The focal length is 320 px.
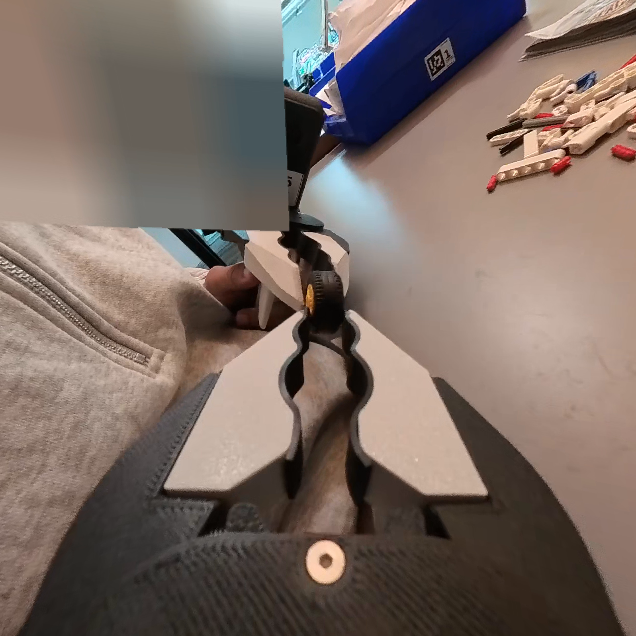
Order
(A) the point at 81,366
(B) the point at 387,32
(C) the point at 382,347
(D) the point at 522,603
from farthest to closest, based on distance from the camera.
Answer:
(B) the point at 387,32, (A) the point at 81,366, (C) the point at 382,347, (D) the point at 522,603

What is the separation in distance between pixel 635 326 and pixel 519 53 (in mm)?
424

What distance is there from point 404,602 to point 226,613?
2.5 centimetres

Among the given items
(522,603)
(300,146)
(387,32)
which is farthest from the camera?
(387,32)

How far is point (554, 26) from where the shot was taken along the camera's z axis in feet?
1.101

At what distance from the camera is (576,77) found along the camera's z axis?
0.268 m

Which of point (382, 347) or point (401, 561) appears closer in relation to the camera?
point (401, 561)

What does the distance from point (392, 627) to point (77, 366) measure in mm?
148

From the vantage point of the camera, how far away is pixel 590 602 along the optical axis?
0.146ft

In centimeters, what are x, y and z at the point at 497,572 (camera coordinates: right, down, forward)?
(2.7, 3.9, 4.5)

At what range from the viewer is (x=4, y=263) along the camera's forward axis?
0.138m

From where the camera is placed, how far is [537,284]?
0.155 metres

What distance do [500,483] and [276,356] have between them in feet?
0.221

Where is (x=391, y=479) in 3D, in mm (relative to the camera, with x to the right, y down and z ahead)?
(15, 34, 64)

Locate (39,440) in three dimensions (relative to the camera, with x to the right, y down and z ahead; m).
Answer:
(-0.095, 0.043, 0.109)

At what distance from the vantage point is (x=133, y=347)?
17.0 cm

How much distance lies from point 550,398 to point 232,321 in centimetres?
20.8

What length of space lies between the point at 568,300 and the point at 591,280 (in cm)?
1.3

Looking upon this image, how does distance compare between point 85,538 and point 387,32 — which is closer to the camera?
point 85,538

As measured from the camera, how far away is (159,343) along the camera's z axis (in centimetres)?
18.6

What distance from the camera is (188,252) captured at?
12.115 feet

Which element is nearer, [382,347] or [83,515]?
[83,515]

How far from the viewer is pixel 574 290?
141 mm
